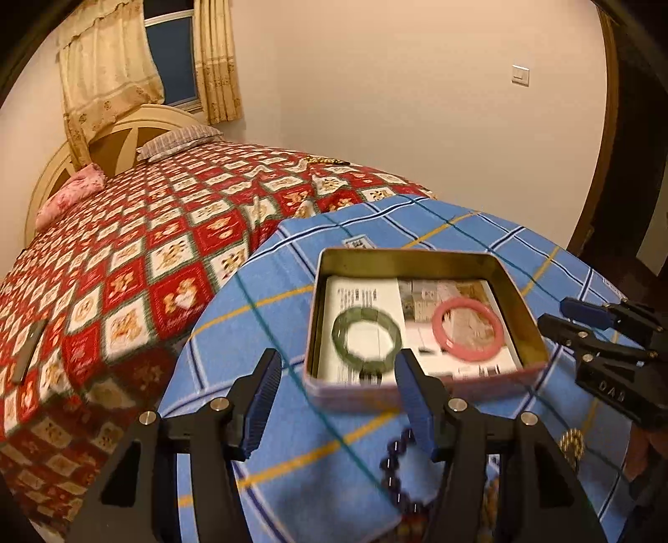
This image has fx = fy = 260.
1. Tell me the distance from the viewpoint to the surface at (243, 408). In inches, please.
It's roughly 2.9 inches from the lens.
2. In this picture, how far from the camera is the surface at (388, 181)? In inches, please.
Roughly 21.7 inches from the viewpoint.
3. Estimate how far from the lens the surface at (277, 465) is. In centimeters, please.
The depth is 14.2 centimeters.
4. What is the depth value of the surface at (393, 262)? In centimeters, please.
Approximately 26.7 centimeters.
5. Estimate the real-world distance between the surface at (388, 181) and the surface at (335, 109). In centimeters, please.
Estimated: 138.4 centimeters.
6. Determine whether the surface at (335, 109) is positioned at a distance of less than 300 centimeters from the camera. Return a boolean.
true
